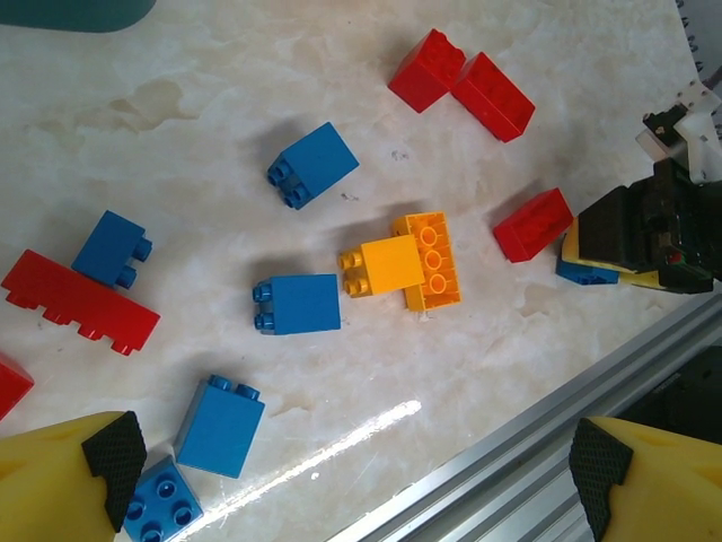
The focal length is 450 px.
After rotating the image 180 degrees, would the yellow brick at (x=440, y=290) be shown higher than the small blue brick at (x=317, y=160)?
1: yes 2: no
1: yes
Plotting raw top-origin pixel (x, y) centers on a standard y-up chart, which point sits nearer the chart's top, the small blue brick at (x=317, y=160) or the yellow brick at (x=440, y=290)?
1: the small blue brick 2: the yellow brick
2: the yellow brick
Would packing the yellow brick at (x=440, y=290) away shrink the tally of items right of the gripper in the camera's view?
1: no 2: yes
2: yes
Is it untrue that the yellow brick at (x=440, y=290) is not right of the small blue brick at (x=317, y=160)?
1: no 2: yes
2: yes
